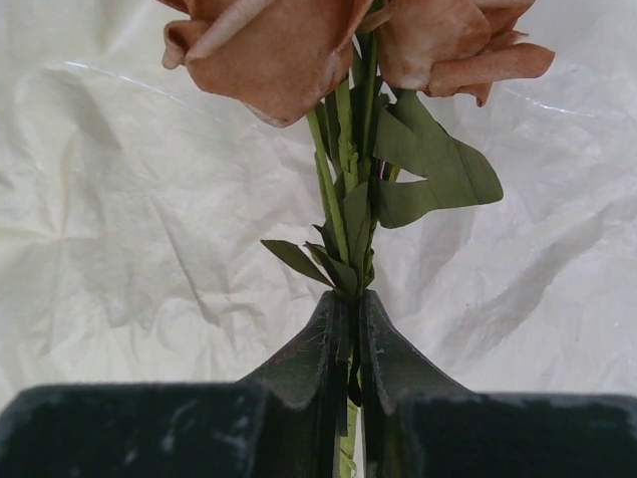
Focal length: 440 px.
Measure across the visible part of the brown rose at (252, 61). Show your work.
Physical size ≈ 4.0 cm
Opposite edges: (163, 61), (350, 61)
Apparent size = 350 − 163 = 187 px
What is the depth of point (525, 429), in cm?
3.1
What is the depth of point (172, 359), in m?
0.206
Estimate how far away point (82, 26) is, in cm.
18.4
